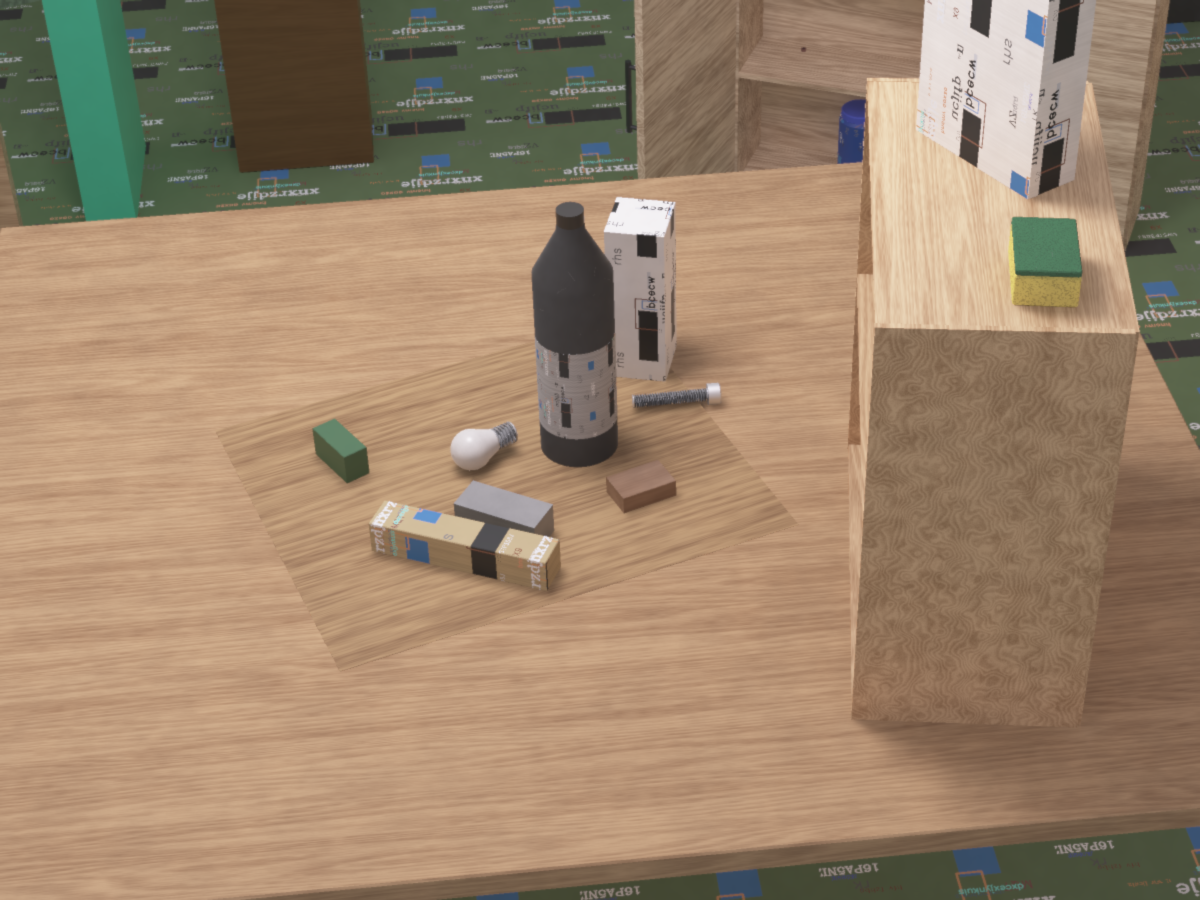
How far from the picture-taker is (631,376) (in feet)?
8.580

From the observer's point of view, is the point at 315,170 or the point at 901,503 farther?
the point at 315,170

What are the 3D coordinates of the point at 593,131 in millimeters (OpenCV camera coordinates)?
(-13, -636, 4444)

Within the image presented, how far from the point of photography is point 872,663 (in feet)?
6.960

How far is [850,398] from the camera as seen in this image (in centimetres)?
245.8

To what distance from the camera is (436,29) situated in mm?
4803

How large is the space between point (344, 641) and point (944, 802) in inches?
24.76

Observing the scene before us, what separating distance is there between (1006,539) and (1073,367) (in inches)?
7.78

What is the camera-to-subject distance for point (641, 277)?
8.286 ft

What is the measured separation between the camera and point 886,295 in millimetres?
1919

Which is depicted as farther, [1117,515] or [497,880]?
[1117,515]

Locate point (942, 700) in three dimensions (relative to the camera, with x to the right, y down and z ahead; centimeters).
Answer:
(33.0, 24.1, 214.4)

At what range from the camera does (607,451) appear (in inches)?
98.13

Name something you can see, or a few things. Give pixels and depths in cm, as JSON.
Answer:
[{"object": "sponge", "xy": [1044, 262], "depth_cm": 188.6}, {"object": "bolt", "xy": [680, 396], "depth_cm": 256.0}]

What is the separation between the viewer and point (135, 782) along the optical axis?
212.9cm

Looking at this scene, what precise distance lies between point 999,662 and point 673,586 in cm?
37.8

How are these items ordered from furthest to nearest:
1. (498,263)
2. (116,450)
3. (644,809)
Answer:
(498,263) > (116,450) > (644,809)

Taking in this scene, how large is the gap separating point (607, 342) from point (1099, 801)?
717mm
